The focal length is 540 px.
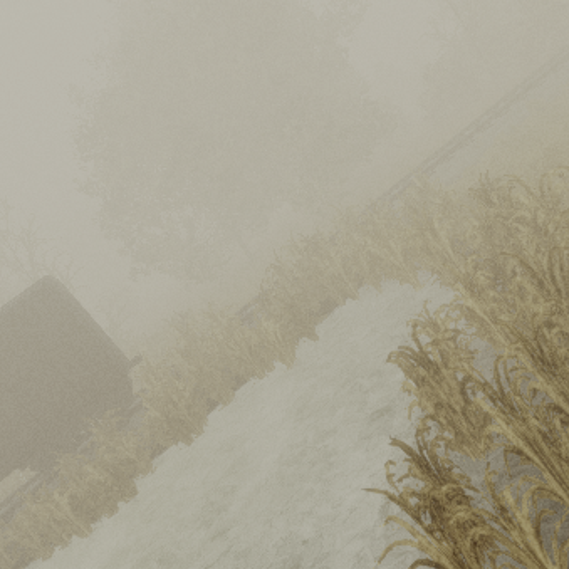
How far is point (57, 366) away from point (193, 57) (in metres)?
17.4

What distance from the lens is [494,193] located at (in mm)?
9286

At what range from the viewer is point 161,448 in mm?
14788

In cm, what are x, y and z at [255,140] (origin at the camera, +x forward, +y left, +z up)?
(2743, 140, 730)

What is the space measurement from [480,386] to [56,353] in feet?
45.1

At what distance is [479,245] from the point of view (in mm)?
10003

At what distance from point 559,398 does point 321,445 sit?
5.41m

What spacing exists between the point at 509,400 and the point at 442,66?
95.0 feet

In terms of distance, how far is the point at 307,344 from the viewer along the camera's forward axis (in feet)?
48.6

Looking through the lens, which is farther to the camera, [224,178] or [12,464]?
[224,178]

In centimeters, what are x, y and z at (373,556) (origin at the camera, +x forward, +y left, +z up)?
(653, -111, -336)

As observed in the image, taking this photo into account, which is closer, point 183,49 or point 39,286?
point 39,286

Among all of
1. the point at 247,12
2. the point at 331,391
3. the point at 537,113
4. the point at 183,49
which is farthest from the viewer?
the point at 183,49

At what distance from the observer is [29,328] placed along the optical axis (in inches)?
610

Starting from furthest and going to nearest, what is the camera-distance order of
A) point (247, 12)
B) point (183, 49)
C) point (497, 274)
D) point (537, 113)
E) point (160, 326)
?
point (160, 326), point (183, 49), point (247, 12), point (537, 113), point (497, 274)

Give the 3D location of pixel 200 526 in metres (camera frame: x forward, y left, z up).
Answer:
(10.22, 1.58, -4.61)

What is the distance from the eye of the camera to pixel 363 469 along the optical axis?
823cm

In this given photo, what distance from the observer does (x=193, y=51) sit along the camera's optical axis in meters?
24.5

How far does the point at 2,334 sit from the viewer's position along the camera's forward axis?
15319 mm

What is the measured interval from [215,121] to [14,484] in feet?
61.1

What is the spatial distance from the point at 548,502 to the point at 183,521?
25.0ft

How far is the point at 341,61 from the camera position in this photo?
95.9 ft
